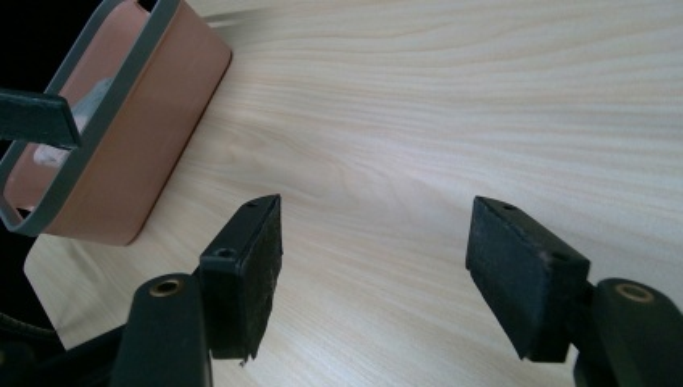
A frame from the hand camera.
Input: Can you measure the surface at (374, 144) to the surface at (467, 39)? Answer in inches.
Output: 4 inches
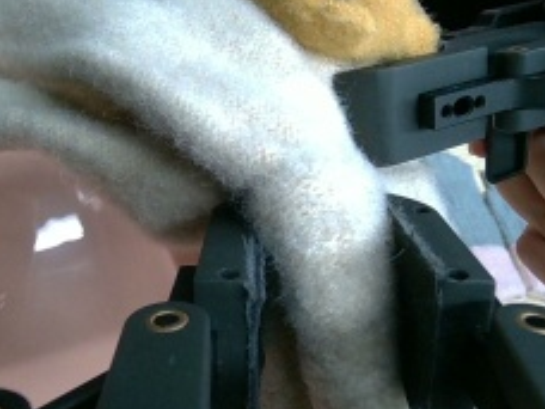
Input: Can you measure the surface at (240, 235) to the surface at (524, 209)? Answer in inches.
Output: 6 inches
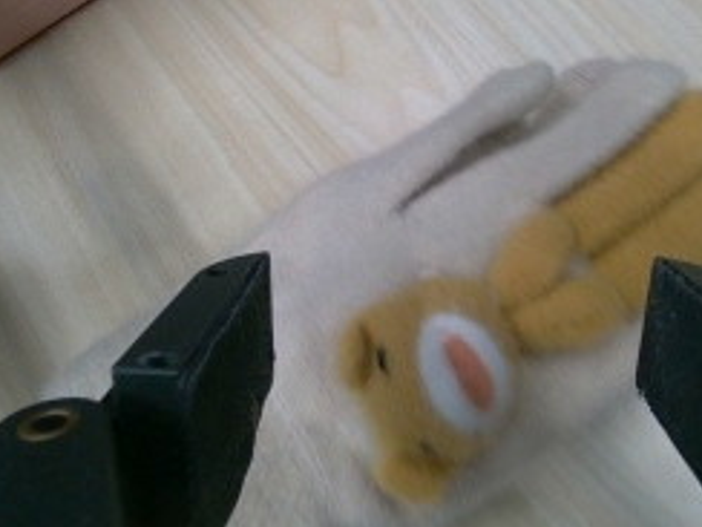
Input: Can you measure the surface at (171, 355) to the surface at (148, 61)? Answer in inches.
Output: 7 inches
